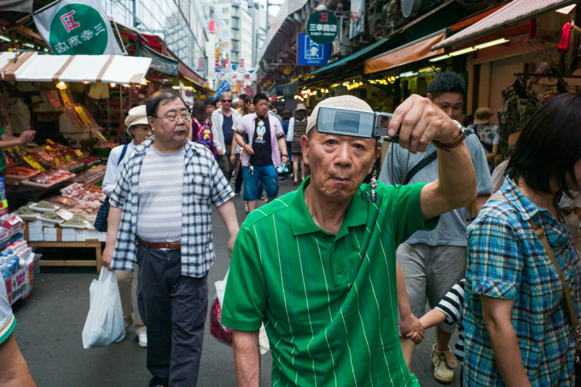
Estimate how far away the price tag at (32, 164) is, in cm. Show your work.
Edges: (24, 156), (42, 171)
True size: about 33.1 cm
Size in the image = sqrt((42 - 24)^2 + (171 - 156)^2) = 23 px
Focal length: about 460 px
Distance from the camera = focal length * true size / size in the image = 460 * 33.1 / 23 = 662.0 cm
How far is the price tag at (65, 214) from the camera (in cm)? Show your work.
Edges: (56, 210), (71, 218)
True size: about 20.9 cm
Size in the image = sqrt((71 - 56)^2 + (218 - 210)^2) = 17 px
Distance from the camera = focal length * true size / size in the image = 460 * 20.9 / 17 = 565.5 cm
